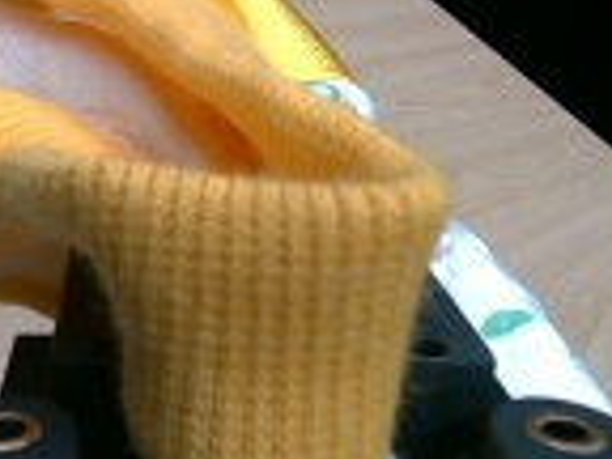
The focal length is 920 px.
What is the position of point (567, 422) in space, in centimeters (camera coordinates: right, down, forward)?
(2.1, 1.6, 8.0)

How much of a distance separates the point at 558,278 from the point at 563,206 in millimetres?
63

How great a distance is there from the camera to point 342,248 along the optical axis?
0.210 feet

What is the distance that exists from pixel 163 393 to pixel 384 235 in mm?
20

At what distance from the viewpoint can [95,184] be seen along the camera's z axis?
0.07 metres

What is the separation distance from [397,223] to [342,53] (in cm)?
49.4

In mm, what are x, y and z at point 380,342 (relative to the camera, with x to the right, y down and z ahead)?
(5, 8, 68)

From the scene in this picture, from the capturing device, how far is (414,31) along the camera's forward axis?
600 mm

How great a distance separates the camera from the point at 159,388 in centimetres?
6.8

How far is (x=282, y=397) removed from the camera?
67 millimetres

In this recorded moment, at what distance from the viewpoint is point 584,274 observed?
48.4 centimetres

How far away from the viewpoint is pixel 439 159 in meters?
0.51

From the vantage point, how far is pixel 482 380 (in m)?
0.08

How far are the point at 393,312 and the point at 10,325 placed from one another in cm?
27.8
